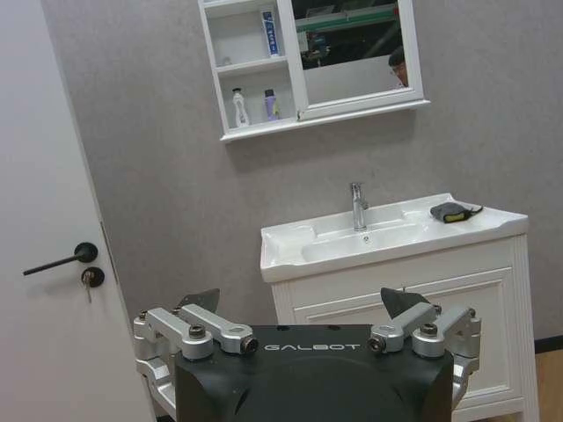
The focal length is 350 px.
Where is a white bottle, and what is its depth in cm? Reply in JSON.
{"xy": [241, 116], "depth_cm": 28.1}
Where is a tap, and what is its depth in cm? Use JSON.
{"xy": [361, 224], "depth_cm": 29.3}
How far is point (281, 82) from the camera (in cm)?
28.2
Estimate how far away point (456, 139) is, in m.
0.301
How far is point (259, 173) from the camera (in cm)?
29.7
